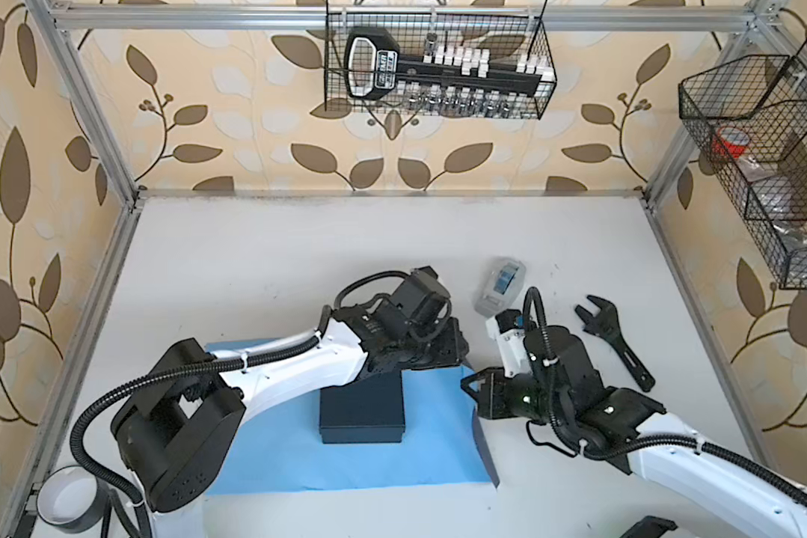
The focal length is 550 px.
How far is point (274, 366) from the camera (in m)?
0.529
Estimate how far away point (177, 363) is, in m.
0.491
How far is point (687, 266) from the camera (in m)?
1.156
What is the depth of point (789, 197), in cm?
79.7
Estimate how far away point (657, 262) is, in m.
1.118
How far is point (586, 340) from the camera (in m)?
0.998
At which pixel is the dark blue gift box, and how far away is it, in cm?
(373, 411), 84.2 cm
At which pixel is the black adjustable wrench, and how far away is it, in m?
(605, 322), 1.004 m
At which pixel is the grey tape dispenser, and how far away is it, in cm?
(502, 278), 102.0 cm
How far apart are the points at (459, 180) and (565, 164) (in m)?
0.227
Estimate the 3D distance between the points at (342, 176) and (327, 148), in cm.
8.4
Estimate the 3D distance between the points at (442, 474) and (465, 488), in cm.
4.2
